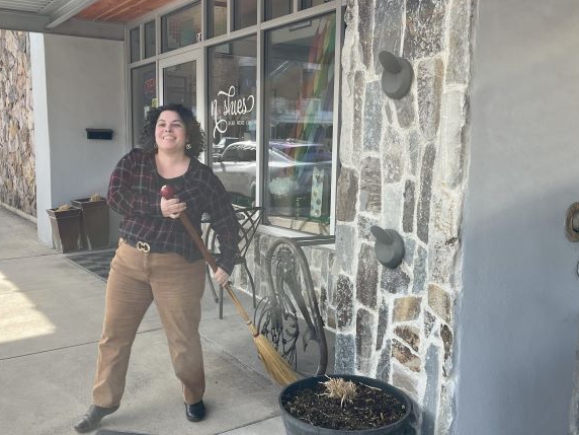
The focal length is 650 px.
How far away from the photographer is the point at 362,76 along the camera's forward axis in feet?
9.92

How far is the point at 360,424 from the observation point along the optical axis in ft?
8.53

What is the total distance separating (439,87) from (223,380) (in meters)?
2.21

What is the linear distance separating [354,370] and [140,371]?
1540 mm

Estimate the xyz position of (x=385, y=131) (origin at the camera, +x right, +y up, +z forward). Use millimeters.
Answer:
(427, 384, 2910)

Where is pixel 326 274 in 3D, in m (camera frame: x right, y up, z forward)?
(0.28, -0.43, 4.94)

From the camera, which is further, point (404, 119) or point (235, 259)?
point (235, 259)

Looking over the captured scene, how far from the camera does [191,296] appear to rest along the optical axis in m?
3.19

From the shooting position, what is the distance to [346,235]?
10.4 ft

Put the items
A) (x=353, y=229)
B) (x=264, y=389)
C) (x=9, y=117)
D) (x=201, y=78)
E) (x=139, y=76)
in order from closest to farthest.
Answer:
(x=353, y=229)
(x=264, y=389)
(x=201, y=78)
(x=139, y=76)
(x=9, y=117)

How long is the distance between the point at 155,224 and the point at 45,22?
17.1 feet

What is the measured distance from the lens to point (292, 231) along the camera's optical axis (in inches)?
215

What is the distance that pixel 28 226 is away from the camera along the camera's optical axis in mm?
9843

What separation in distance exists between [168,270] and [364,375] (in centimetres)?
108

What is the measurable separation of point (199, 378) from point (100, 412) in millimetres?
530

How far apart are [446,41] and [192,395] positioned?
2.12m

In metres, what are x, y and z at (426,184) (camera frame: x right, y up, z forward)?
(0.57, 0.14, 2.71)

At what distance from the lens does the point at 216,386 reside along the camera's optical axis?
12.4 feet

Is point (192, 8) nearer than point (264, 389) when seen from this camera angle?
No

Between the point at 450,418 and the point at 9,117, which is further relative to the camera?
the point at 9,117

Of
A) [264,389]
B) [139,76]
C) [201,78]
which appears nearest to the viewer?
[264,389]

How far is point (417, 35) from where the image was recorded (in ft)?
8.92

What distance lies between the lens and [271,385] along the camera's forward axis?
3.82 metres
